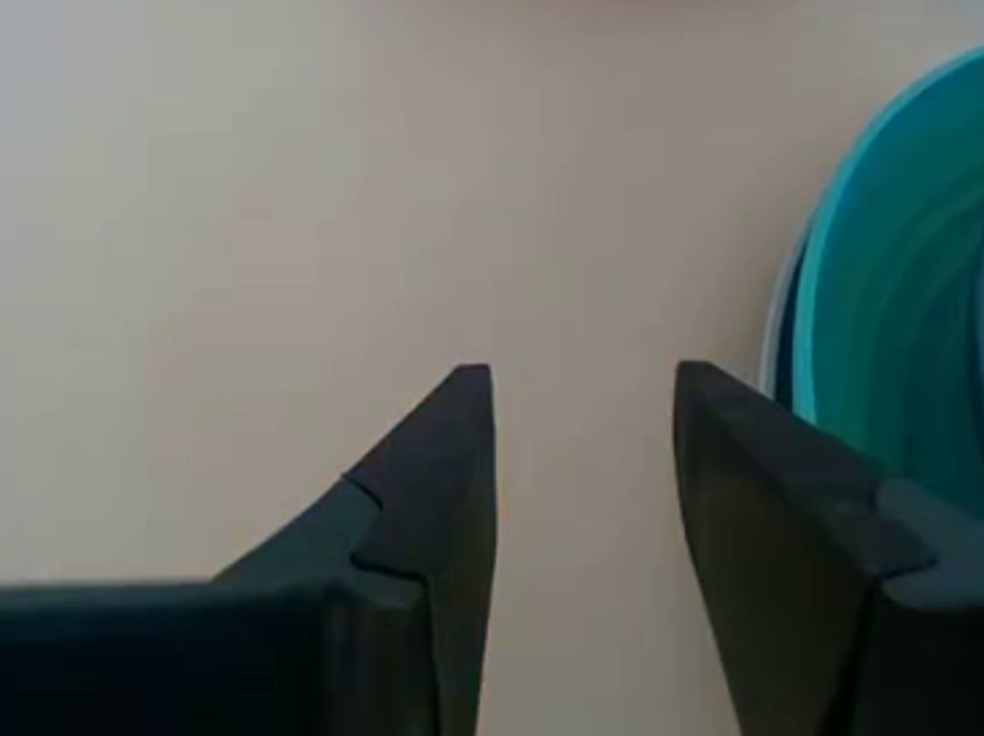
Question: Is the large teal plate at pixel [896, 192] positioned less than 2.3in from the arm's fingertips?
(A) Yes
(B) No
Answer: (B) No

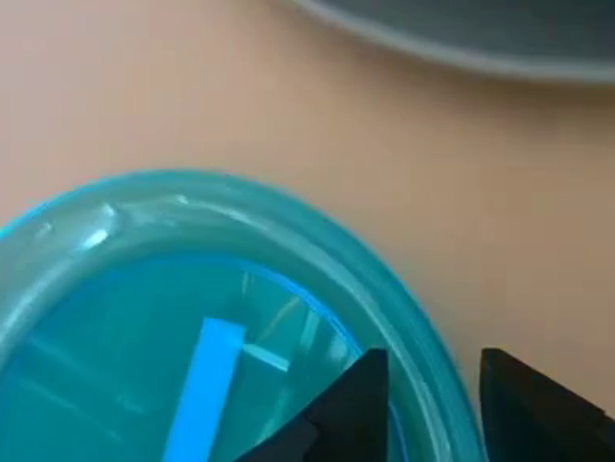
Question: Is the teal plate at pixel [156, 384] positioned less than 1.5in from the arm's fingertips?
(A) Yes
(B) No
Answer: (B) No

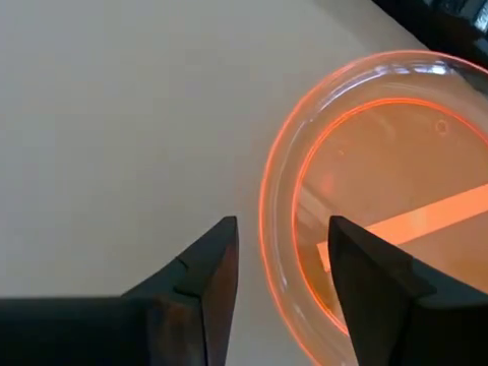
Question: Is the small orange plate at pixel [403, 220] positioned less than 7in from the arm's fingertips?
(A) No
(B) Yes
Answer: (B) Yes

